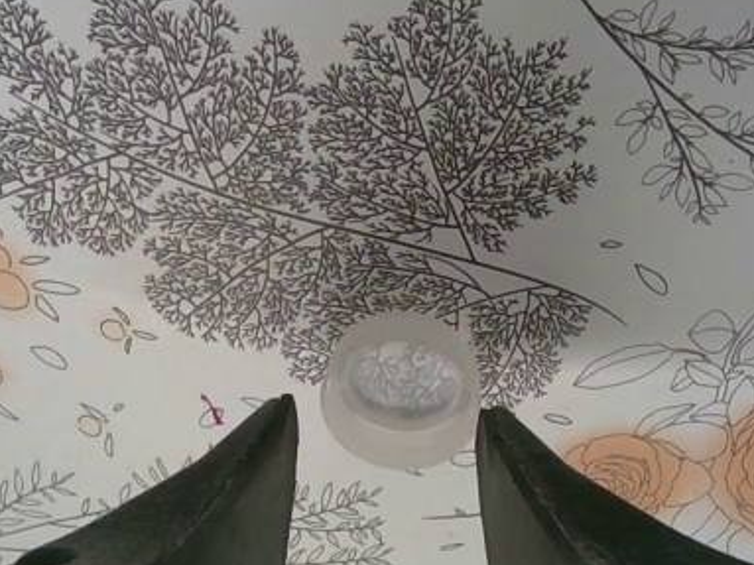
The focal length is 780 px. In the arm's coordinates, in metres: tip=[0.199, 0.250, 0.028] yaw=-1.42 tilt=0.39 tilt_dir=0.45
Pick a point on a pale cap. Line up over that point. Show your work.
Pale cap: at (402, 386)
Spot straight below the gripper: (396, 366)
Error right in the image ≈ 0.000 m
Error up in the image ≈ -0.005 m
Image right, in the arm's axes = (cos(yaw), sin(yaw)) = (cos(-1.42), sin(-1.42)) = (0.150, -0.989)
Image up, in the arm's axes = (-sin(yaw), cos(yaw)) = (0.989, 0.150)
Move = error right × image right + error up × image up = 0.000 × (0.150, -0.989) + (-0.005) × (0.989, 0.150) = (-0.005, -0.001) m
Goal = tip + move = (0.199, 0.250) + (-0.005, -0.001) = (0.194, 0.249) m
Distance to move = √((-0.005)² + (-0.001)²) = 0.005 m
Lined up to begin with (within 0.02 m)? 0.005 < 0.02, so yes
